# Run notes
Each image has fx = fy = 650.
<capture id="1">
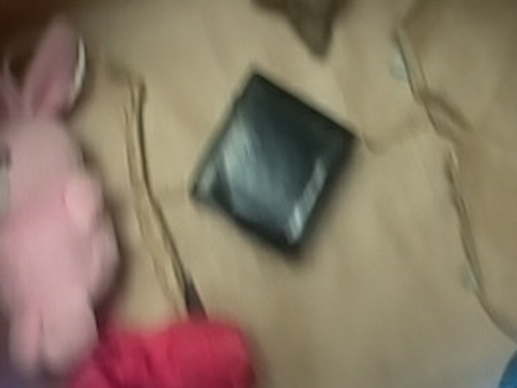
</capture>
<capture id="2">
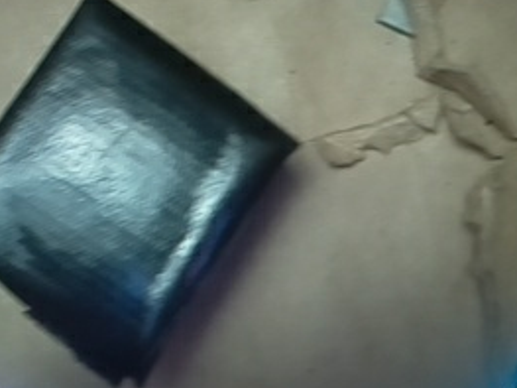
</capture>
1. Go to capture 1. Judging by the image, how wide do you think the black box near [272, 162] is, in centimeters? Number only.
4
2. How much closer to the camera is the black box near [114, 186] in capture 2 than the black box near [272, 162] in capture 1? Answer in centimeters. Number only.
11
